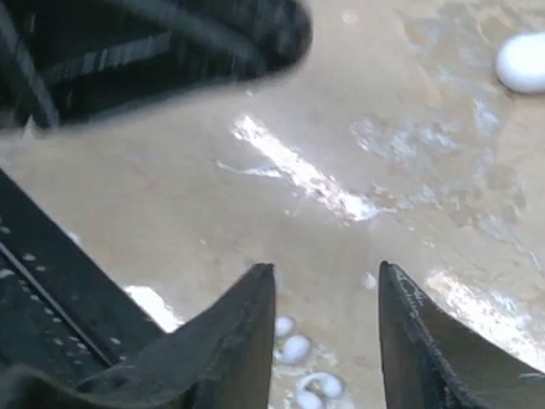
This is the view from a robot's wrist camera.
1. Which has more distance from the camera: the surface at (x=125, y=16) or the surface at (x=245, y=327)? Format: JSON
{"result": "surface at (x=125, y=16)"}
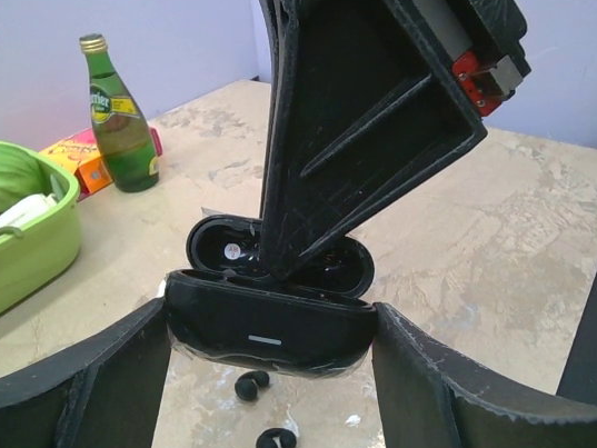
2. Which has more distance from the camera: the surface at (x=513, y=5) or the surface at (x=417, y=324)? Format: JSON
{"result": "surface at (x=417, y=324)"}
